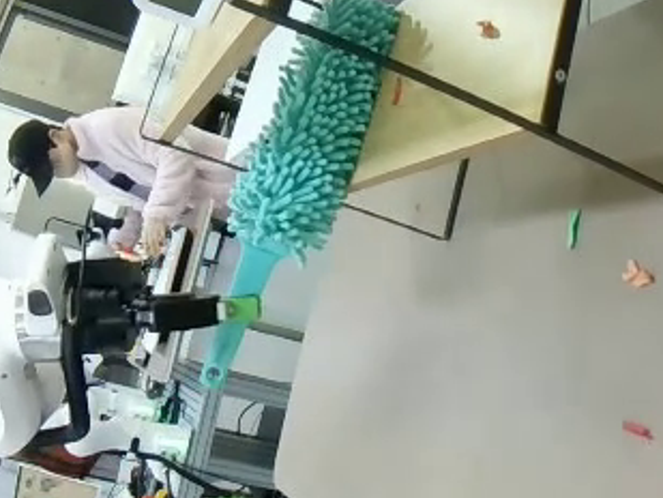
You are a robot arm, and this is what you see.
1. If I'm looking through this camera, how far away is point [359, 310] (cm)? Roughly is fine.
106 centimetres
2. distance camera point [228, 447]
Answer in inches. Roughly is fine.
102 inches
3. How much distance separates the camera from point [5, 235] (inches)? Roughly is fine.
200 inches
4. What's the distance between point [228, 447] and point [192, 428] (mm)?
159 millimetres
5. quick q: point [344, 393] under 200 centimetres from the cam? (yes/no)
yes
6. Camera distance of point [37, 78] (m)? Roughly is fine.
5.10 metres
